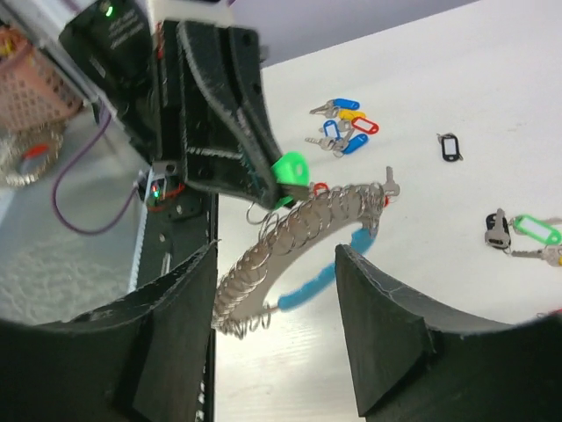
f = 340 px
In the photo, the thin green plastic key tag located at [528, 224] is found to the right of the gripper.
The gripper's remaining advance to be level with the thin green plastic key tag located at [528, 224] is 0.156 m.
